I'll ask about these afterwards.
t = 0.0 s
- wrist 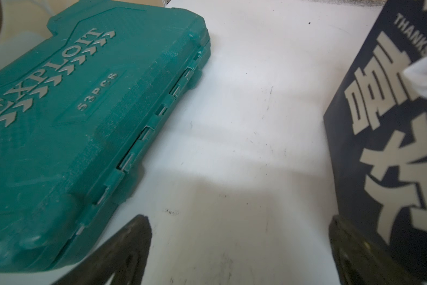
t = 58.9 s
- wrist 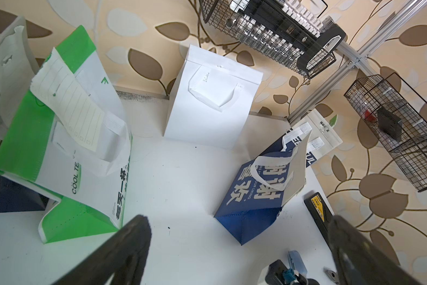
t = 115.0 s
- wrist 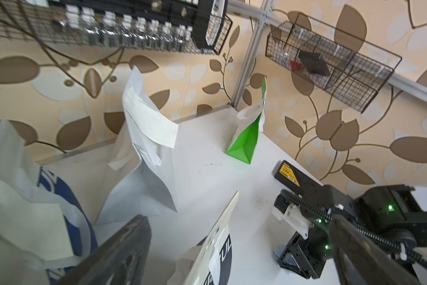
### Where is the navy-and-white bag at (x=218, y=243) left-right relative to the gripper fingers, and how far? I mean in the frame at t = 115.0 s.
Left 2.7 centimetres

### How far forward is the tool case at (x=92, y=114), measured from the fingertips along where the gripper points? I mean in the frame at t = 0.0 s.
5.8 centimetres

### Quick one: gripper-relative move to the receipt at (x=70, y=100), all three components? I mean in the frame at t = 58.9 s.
Left 21.4 centimetres, up 0.7 centimetres, forward 15.4 centimetres

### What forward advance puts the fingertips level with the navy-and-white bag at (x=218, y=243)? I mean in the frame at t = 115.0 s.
8.6 centimetres

